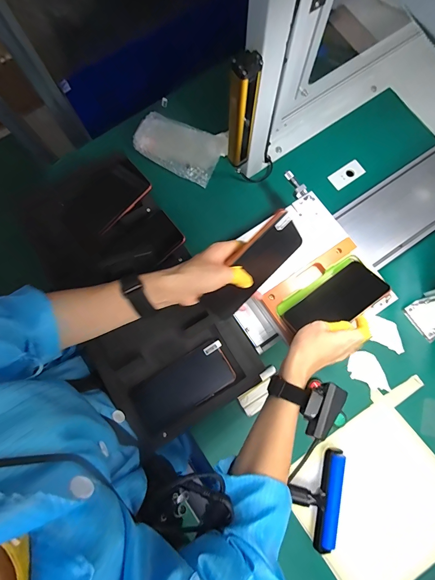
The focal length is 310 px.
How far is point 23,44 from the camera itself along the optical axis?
2.103 feet

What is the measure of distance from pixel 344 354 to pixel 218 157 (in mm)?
485

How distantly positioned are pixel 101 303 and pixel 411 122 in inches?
28.72

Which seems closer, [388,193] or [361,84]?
[388,193]

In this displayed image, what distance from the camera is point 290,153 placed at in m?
0.694

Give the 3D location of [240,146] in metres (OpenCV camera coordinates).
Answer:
(0.037, -0.232, 0.506)

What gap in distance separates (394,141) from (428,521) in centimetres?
74.2

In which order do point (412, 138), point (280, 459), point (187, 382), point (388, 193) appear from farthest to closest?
point (412, 138)
point (388, 193)
point (187, 382)
point (280, 459)

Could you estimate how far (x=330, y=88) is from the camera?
2.037 feet

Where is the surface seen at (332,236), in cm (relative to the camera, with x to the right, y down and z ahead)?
(19.6, -9.1, 53.2)

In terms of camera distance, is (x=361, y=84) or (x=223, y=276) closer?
(x=223, y=276)

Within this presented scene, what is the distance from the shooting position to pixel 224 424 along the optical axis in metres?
0.590

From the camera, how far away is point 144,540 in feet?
0.880

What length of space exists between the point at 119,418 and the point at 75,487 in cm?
22.2

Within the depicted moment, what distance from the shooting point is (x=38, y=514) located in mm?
194

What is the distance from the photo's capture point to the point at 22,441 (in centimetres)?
22.1

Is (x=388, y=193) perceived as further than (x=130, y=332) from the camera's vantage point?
Yes

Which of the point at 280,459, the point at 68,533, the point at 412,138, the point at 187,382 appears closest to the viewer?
the point at 68,533

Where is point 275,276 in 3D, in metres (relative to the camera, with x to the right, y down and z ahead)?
(0.096, -0.023, 0.520)

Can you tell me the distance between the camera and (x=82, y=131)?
86.8 centimetres

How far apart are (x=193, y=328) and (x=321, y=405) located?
0.744ft

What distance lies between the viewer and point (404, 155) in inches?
26.04

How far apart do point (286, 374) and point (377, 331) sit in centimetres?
30.4
